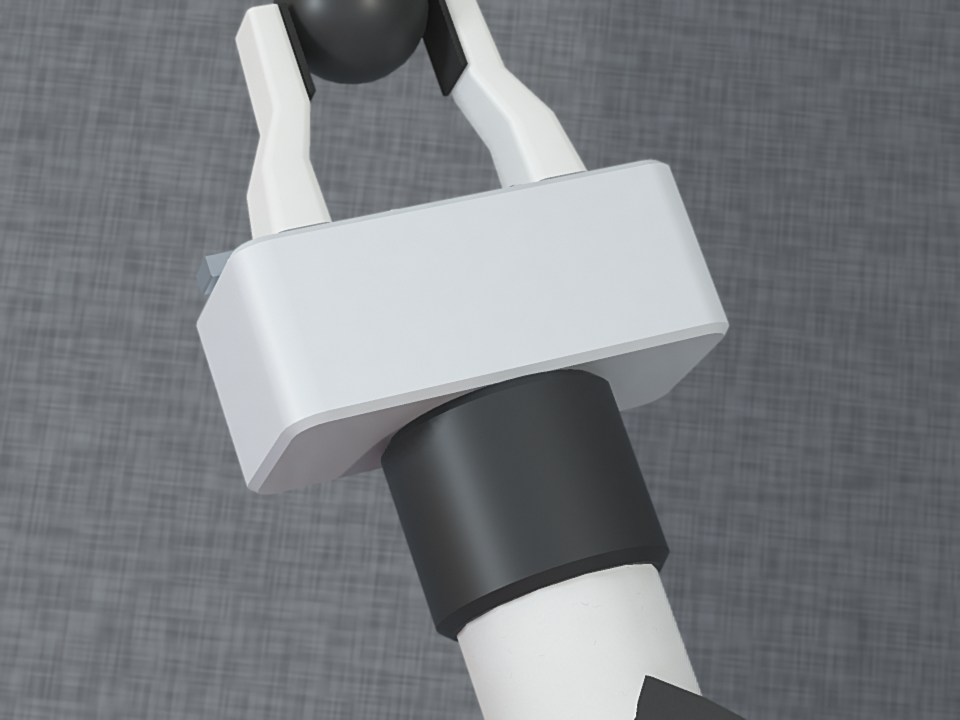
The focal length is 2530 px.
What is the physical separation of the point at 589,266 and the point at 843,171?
1040 mm

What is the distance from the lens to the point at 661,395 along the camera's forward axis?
0.683m

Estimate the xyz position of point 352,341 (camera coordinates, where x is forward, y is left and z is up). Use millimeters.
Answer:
(607, 31, 4)

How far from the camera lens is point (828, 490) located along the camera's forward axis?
157.3cm

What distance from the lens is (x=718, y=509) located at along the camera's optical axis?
1.568m

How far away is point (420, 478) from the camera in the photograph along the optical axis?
24.32 inches

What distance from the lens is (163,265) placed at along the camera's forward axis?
1621 mm

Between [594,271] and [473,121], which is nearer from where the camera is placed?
[594,271]

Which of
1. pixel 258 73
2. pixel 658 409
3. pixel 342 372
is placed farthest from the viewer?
pixel 658 409

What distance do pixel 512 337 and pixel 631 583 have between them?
2.62 inches

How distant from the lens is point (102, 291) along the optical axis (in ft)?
5.296

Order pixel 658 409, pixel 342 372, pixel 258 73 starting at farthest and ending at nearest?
pixel 658 409
pixel 258 73
pixel 342 372

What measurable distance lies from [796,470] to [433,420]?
0.986m

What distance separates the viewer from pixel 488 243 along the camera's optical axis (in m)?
0.627

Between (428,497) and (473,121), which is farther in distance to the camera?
(473,121)

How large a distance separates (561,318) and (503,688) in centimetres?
9.2

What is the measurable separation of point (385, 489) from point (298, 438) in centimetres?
96.8

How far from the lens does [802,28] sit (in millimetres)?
1682

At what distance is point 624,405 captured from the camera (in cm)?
68.0

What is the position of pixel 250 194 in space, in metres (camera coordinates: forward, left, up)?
(0.650, 0.059, 0.043)

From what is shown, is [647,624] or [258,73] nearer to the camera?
[647,624]

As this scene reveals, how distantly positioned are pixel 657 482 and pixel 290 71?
0.948 metres

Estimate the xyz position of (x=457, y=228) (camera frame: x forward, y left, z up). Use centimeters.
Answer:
(62.6, 0.6, 3.3)
